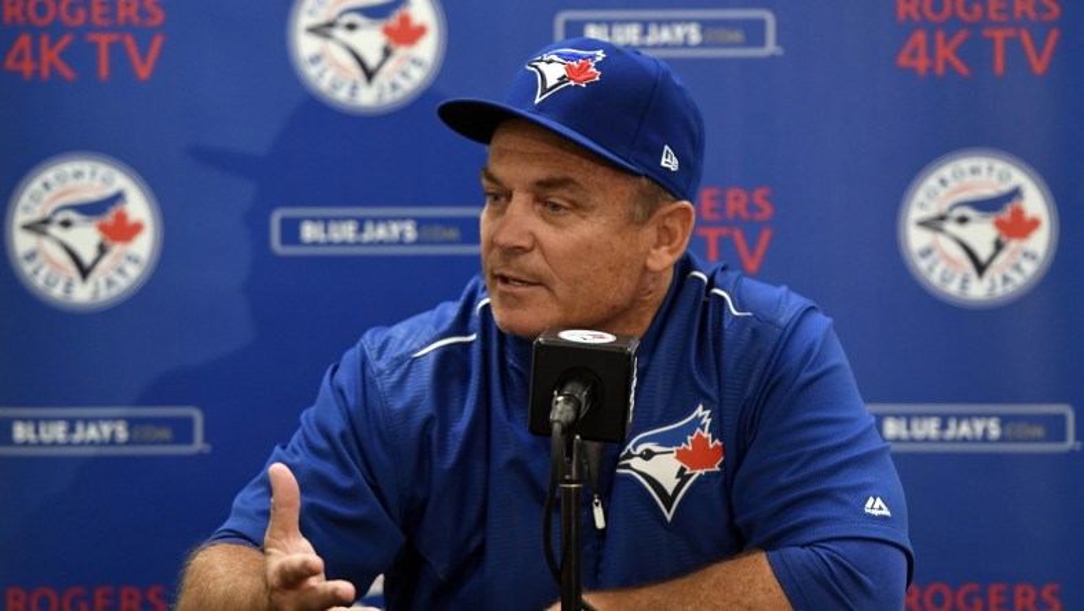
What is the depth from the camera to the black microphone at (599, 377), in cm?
467.1
